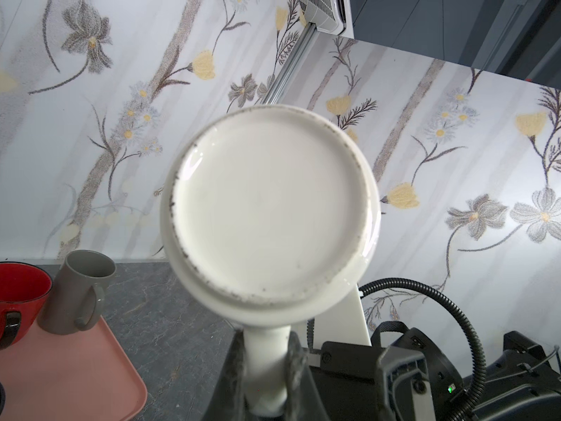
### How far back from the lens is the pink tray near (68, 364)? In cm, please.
Maybe 35.3 cm.

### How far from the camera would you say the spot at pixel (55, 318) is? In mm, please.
I'd say 370 mm.

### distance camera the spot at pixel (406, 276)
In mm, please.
Estimated at 646 mm.

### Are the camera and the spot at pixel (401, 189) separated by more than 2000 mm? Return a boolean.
False

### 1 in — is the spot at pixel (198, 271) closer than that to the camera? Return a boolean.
False

